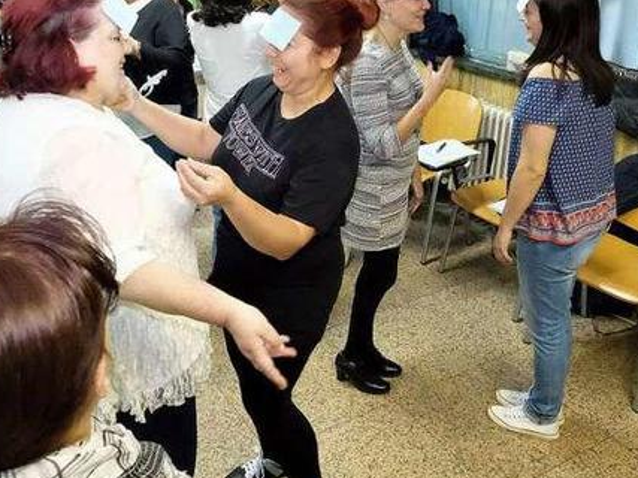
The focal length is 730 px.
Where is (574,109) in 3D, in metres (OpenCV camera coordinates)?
(0.71, -0.36, 2.03)

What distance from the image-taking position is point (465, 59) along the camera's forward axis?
437cm

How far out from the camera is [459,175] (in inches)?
161

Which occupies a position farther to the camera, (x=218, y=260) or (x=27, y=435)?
(x=218, y=260)

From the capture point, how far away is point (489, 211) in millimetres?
3395

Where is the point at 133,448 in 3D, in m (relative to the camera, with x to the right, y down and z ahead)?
(-0.22, 0.25, 0.87)

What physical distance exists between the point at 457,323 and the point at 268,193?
6.03 ft

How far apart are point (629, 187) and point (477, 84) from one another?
1.41 metres

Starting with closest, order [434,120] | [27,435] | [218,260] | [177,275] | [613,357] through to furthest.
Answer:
[27,435], [177,275], [218,260], [613,357], [434,120]

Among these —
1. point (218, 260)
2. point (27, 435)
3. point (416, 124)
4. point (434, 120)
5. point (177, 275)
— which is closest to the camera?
point (27, 435)

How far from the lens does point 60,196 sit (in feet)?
4.11

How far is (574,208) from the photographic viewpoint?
84.1 inches

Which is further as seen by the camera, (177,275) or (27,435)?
(177,275)

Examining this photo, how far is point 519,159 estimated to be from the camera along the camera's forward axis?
2138 millimetres

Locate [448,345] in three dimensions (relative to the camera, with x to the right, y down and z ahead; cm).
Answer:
(55, 45, 310)

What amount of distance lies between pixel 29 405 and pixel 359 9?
134cm

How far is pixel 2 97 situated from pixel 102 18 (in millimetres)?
263

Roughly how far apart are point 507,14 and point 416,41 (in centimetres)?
60

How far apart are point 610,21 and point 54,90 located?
3.04 m

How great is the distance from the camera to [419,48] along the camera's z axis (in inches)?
177

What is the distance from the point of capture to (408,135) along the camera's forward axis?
8.16ft

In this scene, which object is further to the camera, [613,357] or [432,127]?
[432,127]

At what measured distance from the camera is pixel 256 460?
7.47ft
